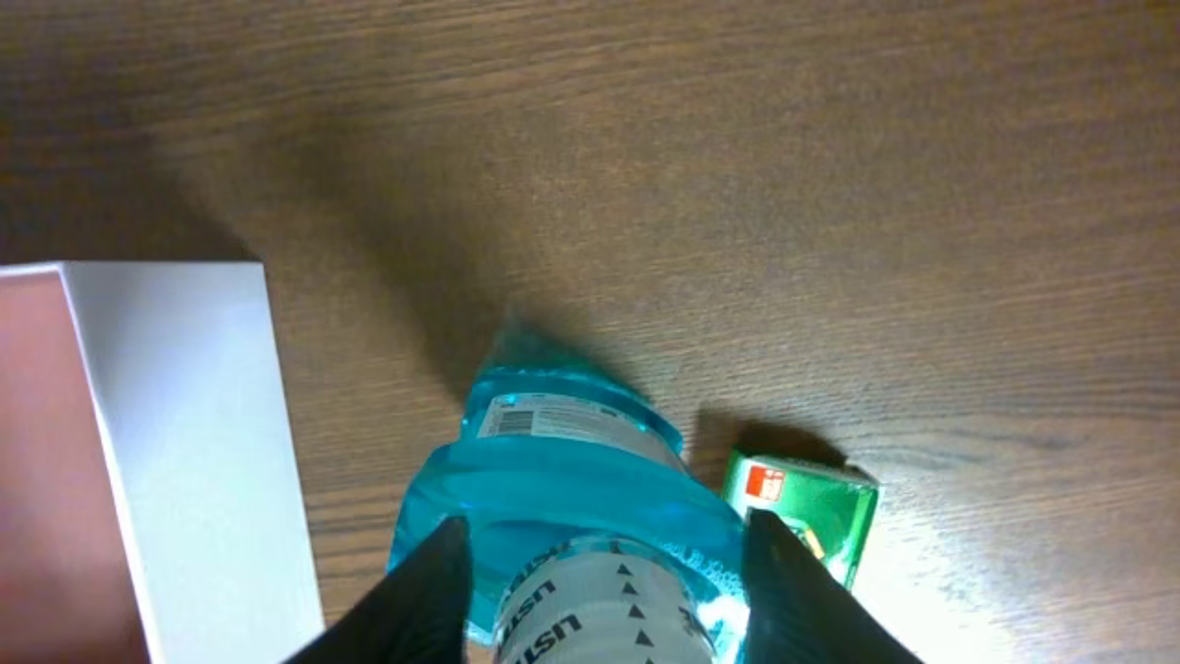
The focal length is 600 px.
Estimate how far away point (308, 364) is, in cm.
23.0
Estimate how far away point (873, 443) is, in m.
0.246
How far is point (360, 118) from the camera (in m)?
0.220
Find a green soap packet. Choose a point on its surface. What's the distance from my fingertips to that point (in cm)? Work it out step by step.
Where the fingertips would meet: pixel (583, 549), depth ≈ 9.5 cm
Green soap packet: pixel (821, 498), depth ≈ 21.8 cm
Forward = object depth - fingertip depth = 21.8 - 9.5 = 12.3 cm
Right of the fingertips ≈ 8.7 cm
Down from the fingertips ≈ 2.7 cm
Distance = sqrt(forward^2 + right^2 + down^2) = sqrt(12.3^2 + 8.7^2 + 2.7^2) = 15.3 cm
